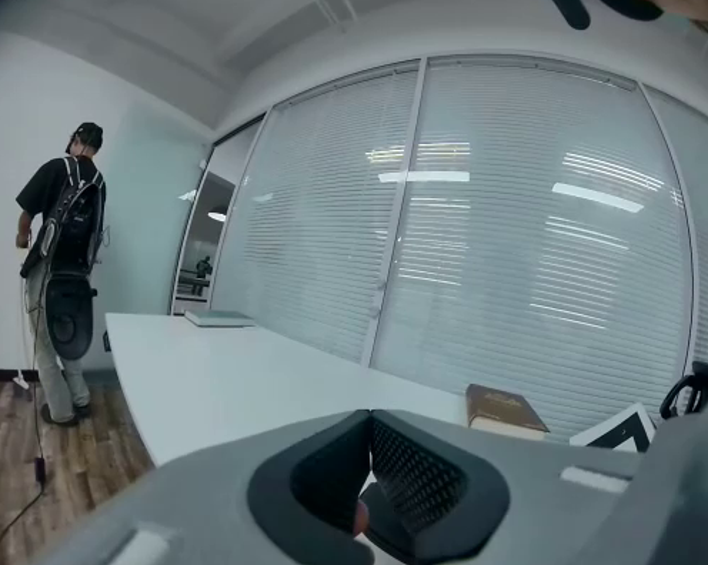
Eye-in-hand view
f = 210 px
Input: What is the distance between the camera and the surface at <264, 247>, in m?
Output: 1.088 meters
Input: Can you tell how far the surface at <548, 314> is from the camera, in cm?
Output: 48.9 centimeters
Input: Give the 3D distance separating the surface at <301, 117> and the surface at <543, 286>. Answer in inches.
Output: 61.0 inches
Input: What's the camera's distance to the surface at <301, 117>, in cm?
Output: 120.6 centimeters
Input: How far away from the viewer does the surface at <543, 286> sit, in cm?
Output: 51.2 centimeters
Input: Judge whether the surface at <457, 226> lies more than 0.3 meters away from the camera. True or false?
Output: True
